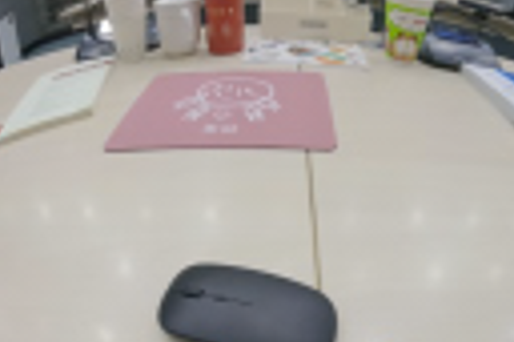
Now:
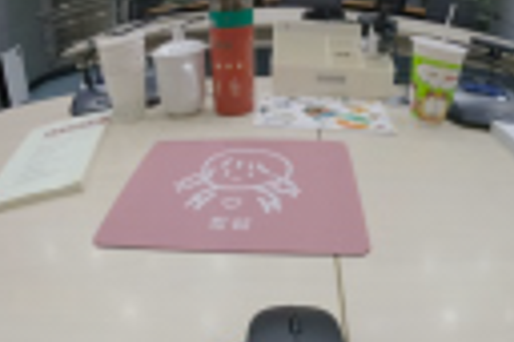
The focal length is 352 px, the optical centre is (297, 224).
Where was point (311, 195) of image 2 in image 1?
[289, 109]
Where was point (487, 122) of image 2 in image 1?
[457, 64]
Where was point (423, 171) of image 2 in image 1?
[390, 96]
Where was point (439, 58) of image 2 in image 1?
[409, 4]
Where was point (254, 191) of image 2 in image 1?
[242, 106]
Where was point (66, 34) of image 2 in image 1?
[56, 0]
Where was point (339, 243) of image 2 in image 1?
[310, 141]
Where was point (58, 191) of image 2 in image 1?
[70, 116]
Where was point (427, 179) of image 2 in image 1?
[393, 102]
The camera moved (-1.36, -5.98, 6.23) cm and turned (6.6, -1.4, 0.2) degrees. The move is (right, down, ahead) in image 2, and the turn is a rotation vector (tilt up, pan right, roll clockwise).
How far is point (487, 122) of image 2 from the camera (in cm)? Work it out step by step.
Match in image 1: (457, 64)
Lens distortion: too large to triangulate
Depth: about 52.8 cm
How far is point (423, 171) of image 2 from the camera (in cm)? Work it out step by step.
Match in image 1: (390, 96)
Lens distortion: too large to triangulate
Depth: about 41.1 cm
